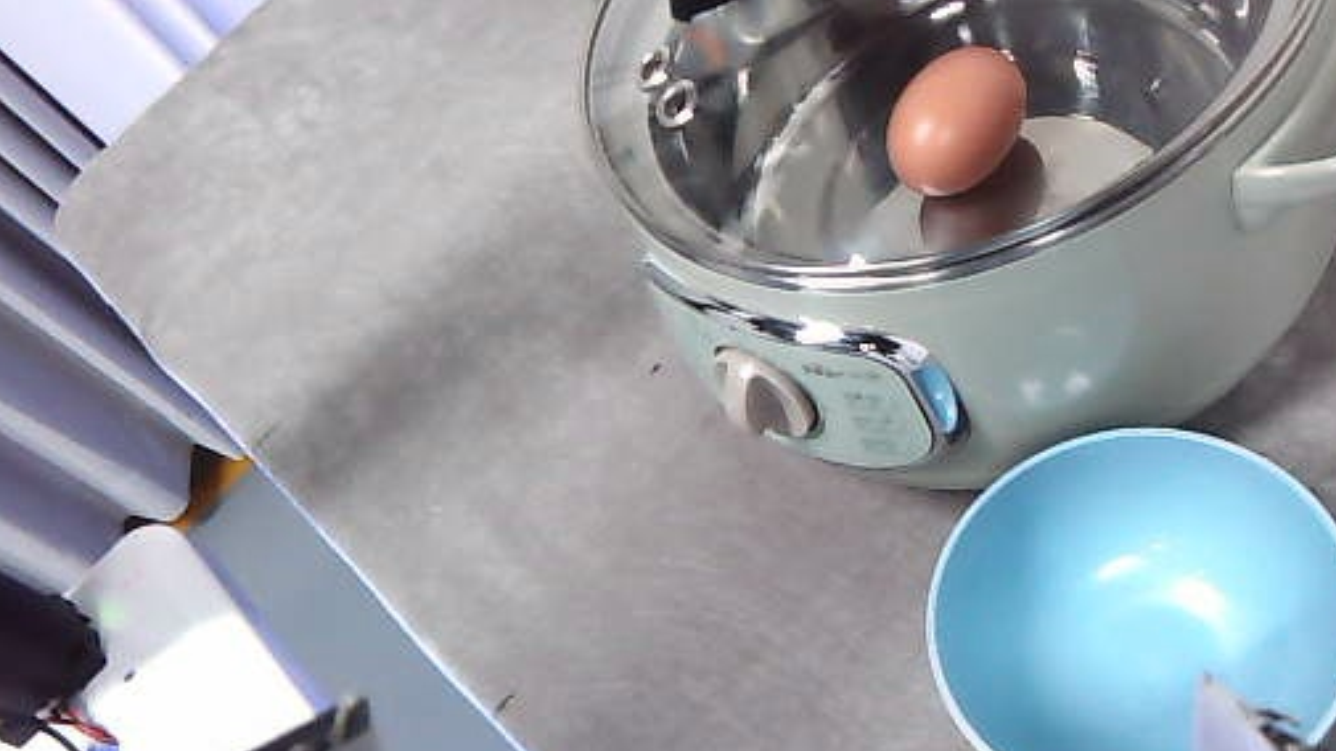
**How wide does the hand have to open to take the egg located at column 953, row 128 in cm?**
4.3

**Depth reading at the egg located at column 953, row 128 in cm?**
41.1

